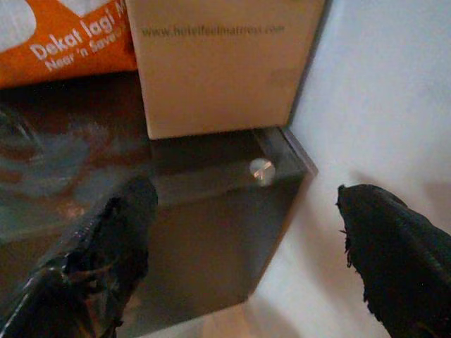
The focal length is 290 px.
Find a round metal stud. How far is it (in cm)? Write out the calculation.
Location: (261, 170)
Opposite edges: (250, 171), (275, 171)
Size in pixels = 275 − 250 = 25 px
True size ≈ 2.7 cm
Distance from the camera = focal length × true size / size in pixels = 290 × 2.7 / 25 = 31.3 cm
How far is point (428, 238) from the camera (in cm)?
6.6
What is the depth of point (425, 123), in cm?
19.4
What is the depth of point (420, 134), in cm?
19.9
